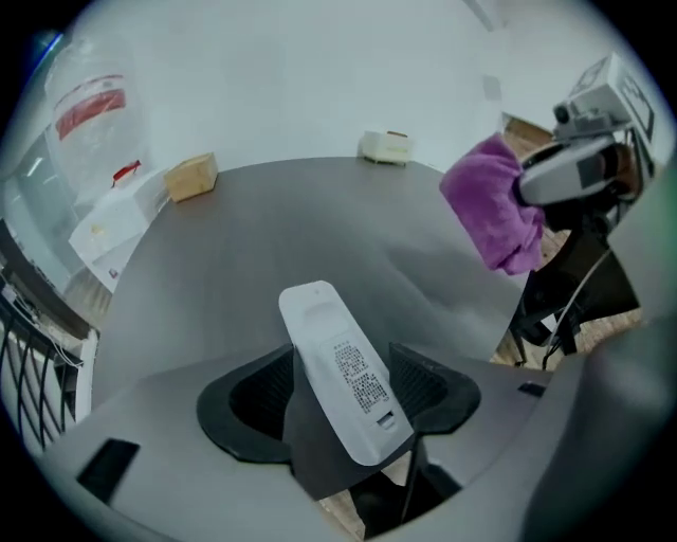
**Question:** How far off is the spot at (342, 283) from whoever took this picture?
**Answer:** about 15.8 centimetres

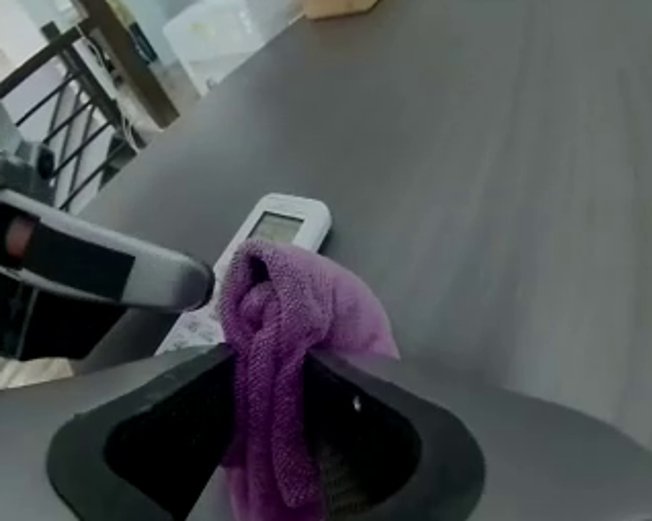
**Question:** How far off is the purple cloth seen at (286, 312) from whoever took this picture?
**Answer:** about 10.6 centimetres

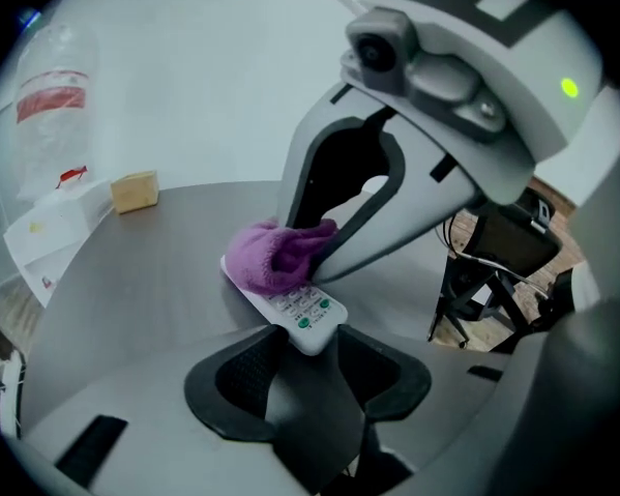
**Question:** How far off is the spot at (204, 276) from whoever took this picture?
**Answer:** about 14.5 centimetres

